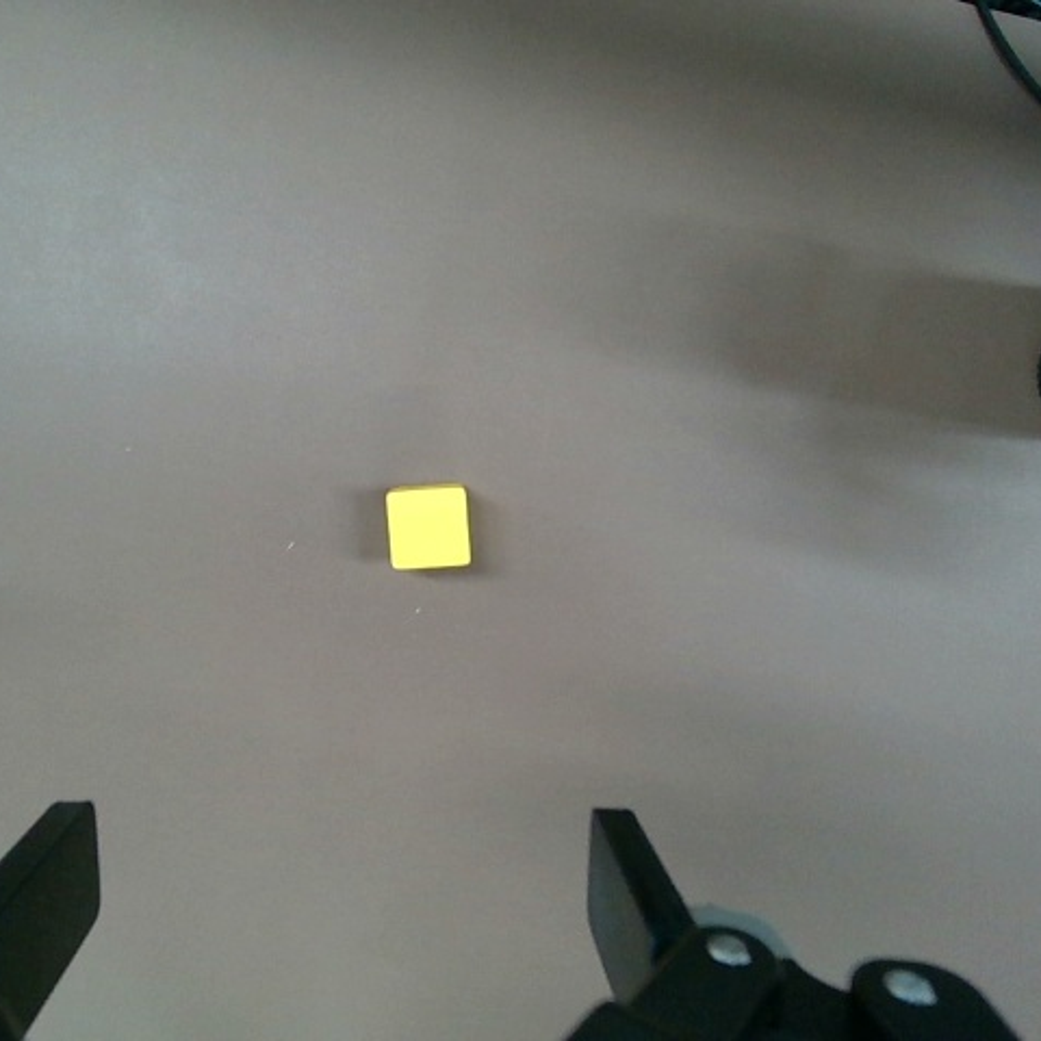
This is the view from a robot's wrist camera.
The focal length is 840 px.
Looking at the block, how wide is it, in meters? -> 0.054 meters.
